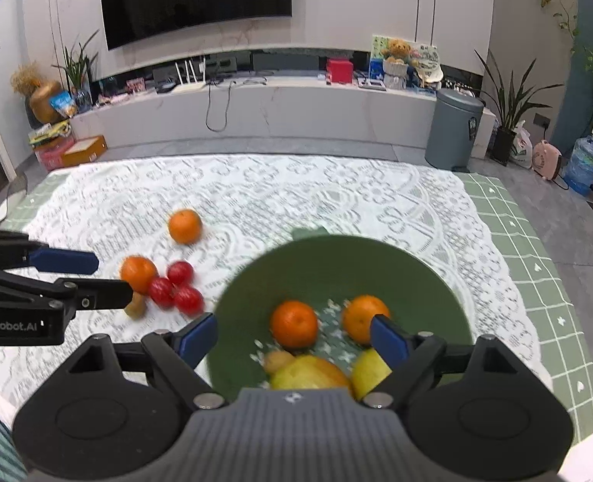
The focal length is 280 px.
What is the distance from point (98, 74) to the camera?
1465 mm

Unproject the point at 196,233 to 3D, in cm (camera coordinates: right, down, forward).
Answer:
(-12.8, -1.0, 35.5)

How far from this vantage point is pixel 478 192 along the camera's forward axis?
457 millimetres

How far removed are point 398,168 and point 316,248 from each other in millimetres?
334

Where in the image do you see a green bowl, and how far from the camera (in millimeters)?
(337, 256), 260 millimeters

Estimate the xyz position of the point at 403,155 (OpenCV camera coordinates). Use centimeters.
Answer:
(56.7, -45.5, 141.2)

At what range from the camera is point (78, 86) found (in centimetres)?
139.4

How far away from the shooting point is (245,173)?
1.603ft

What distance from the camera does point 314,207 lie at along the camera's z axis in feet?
1.364

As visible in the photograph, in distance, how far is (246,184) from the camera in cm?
46.5

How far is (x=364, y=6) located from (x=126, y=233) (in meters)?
1.624

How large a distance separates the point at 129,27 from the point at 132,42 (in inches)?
4.30

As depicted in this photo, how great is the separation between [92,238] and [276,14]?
4.762ft

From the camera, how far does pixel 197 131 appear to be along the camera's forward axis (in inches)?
60.45

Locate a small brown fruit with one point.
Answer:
(278, 360)

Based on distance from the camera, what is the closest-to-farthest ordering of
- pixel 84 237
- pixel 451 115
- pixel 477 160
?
pixel 84 237 → pixel 451 115 → pixel 477 160

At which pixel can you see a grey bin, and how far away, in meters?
(455,129), 1.149 meters

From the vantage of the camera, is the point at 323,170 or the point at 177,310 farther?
the point at 323,170

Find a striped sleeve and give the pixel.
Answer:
[2, 452]

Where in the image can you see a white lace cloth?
(299, 190)

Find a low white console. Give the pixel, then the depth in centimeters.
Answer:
(260, 106), 141.6 centimeters

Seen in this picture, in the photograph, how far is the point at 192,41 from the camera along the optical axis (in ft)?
4.444

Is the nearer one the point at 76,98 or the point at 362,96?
the point at 362,96
